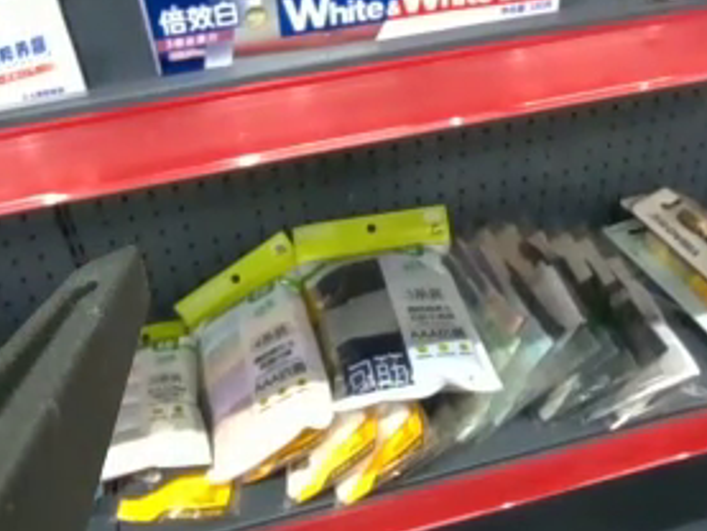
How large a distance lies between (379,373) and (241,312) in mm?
169

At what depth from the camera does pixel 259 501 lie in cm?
71.4

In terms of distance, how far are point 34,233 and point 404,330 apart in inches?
13.97

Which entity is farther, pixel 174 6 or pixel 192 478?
pixel 192 478

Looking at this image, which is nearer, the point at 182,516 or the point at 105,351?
the point at 105,351

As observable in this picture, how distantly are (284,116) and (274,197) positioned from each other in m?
0.397

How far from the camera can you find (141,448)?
2.369 feet

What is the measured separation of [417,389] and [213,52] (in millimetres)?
336

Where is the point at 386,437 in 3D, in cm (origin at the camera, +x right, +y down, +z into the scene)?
(2.8, 14.1, 68.9)

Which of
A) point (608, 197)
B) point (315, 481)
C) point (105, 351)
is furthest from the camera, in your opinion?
point (608, 197)

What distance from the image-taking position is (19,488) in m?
0.089

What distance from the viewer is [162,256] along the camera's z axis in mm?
826

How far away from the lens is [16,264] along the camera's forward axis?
809 mm

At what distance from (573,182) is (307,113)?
526 millimetres

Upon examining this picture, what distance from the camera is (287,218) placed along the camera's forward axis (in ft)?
2.769

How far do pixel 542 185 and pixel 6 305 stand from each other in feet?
1.788

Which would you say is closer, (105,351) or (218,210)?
(105,351)

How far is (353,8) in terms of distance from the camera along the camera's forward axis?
440 mm

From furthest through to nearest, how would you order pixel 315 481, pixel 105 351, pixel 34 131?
pixel 315 481
pixel 34 131
pixel 105 351

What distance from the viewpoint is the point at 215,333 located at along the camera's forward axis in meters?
0.804

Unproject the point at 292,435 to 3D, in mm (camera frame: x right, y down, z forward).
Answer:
(-49, 140, 696)

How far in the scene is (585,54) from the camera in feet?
1.501

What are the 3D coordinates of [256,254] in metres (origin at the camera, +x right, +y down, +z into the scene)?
(-0.092, -0.010, 0.827)
